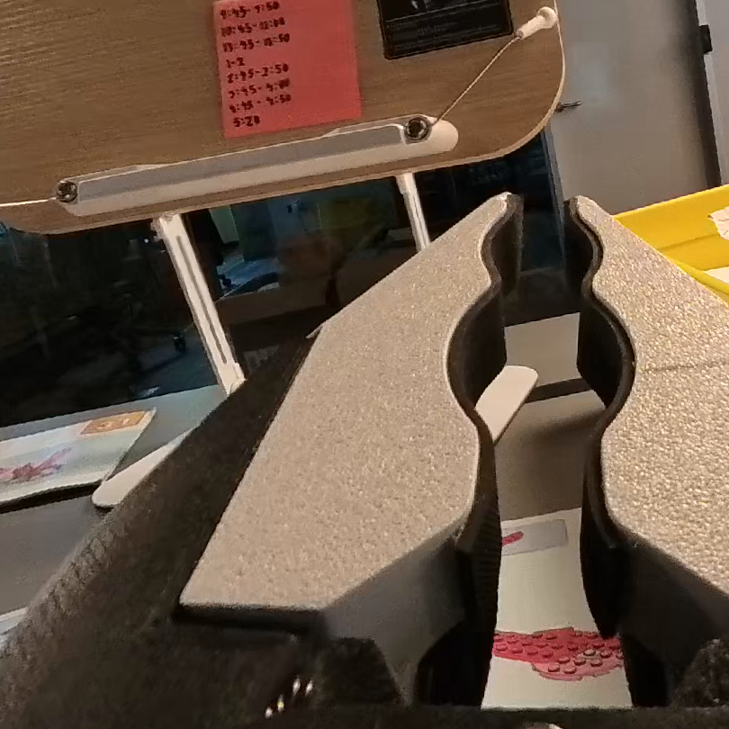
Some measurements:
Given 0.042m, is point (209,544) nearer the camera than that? No.
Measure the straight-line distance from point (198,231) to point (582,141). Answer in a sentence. Between point (198,231) and point (582,141), the distance is 2.77m.
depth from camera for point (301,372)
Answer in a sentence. The image puts point (301,372) at a depth of 0.10m.
